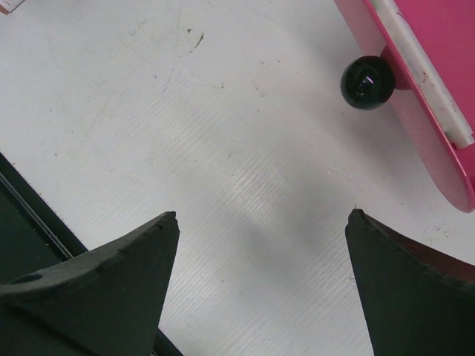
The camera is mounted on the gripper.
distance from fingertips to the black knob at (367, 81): 9.9 centimeters
